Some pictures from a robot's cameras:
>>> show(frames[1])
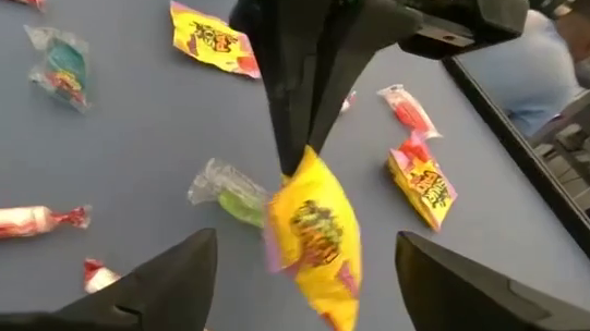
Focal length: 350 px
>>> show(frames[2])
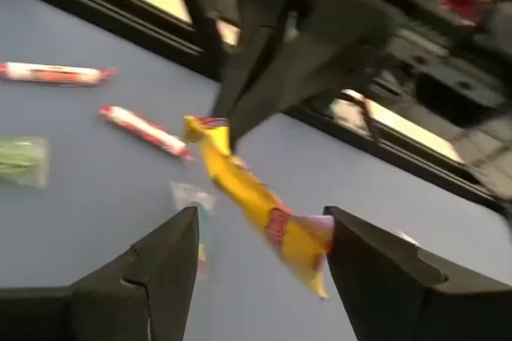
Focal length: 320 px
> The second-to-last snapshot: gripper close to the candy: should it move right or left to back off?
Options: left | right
right
